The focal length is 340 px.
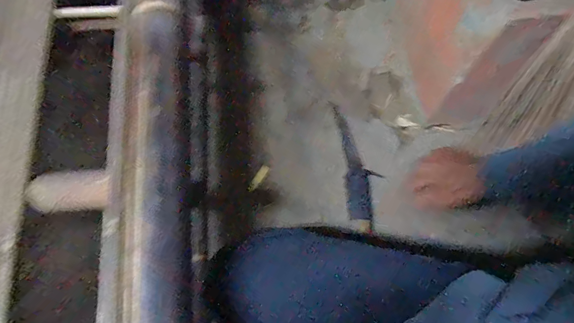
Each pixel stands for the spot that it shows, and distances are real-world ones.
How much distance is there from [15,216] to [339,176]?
0.521 m

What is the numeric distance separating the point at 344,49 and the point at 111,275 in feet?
2.165

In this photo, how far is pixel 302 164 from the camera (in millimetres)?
699

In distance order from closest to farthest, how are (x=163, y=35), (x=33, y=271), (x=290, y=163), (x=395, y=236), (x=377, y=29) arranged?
(x=33, y=271) → (x=163, y=35) → (x=395, y=236) → (x=290, y=163) → (x=377, y=29)

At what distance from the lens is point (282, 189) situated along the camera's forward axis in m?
0.668

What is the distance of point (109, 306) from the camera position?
0.301 meters

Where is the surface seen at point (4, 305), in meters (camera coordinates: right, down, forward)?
(-0.253, 0.129, 0.303)

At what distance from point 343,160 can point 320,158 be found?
48 millimetres

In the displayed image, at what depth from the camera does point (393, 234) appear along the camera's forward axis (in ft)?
2.081

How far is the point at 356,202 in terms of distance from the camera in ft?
2.196

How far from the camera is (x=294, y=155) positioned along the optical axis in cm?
70.2

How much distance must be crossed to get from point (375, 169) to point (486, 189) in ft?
0.851

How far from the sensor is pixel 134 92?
1.188 ft

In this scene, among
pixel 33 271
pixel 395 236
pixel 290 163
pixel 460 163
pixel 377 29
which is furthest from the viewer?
pixel 377 29

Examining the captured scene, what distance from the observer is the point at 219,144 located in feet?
2.176

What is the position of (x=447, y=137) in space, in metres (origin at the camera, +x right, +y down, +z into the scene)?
(0.339, -0.051, 0.714)

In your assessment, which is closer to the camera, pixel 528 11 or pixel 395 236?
pixel 528 11

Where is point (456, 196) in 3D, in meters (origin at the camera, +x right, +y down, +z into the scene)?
(0.237, 0.049, 0.473)

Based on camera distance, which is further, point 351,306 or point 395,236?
point 395,236

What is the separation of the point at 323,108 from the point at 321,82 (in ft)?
0.199

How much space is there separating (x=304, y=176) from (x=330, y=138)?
0.341 feet

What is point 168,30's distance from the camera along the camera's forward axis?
0.399 metres

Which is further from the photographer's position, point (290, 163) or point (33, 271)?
point (290, 163)
